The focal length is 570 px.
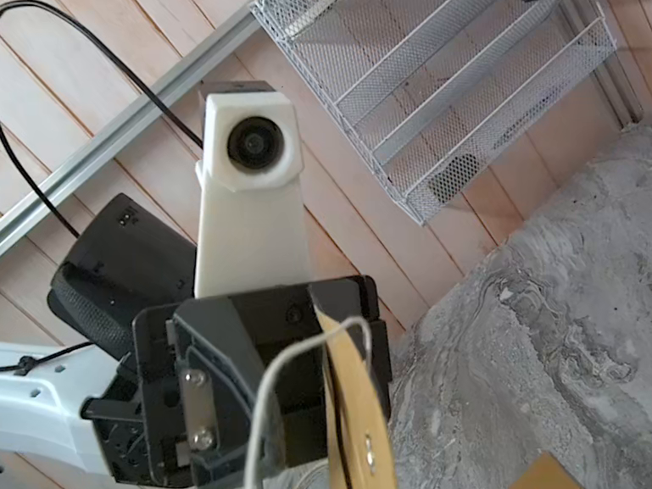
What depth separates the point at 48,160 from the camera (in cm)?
72.1

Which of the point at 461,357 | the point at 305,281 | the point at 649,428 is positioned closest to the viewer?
the point at 305,281

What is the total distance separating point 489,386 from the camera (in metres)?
0.607

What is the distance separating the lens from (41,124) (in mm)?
711

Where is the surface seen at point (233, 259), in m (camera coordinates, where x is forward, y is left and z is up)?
(0.220, 0.033, -0.005)

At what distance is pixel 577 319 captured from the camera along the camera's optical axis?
58.4cm

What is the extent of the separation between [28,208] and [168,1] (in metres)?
0.275

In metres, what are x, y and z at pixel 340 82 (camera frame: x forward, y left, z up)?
(0.695, -0.022, 0.184)

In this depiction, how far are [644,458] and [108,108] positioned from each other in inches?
26.06

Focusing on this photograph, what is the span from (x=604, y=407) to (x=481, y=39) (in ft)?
1.410

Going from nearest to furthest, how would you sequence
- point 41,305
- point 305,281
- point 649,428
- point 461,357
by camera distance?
point 305,281
point 649,428
point 461,357
point 41,305

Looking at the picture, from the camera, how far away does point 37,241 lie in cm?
74.5

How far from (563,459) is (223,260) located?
0.395 meters

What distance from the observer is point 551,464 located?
480mm

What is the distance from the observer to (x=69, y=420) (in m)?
0.354

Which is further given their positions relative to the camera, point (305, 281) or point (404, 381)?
point (404, 381)

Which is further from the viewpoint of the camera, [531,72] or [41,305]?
[41,305]

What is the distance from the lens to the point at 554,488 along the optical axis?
46.2 cm

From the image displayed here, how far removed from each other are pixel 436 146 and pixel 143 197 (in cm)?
36.9

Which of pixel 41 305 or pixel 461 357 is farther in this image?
pixel 41 305

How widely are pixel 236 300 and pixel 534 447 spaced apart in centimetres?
41.1

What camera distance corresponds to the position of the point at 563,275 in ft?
2.139

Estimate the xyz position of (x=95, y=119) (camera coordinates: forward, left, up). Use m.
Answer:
(0.716, 0.265, 0.138)
